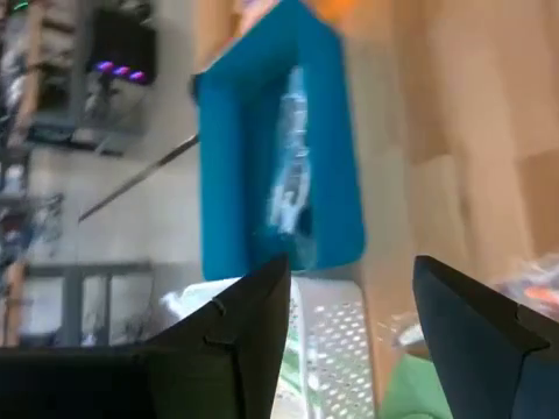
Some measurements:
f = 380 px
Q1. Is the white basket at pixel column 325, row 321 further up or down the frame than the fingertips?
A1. Down.

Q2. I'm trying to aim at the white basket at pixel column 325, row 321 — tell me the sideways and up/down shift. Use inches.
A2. 0.2 inches left, 4.7 inches down.

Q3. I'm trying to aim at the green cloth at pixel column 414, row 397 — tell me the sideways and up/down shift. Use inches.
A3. 2.4 inches right, 6.8 inches down.

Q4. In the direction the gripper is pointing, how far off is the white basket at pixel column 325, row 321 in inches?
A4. 5.6 inches.

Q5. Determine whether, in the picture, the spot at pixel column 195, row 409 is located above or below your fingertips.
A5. Below.

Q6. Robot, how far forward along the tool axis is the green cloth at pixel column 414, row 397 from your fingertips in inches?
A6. 4.9 inches.

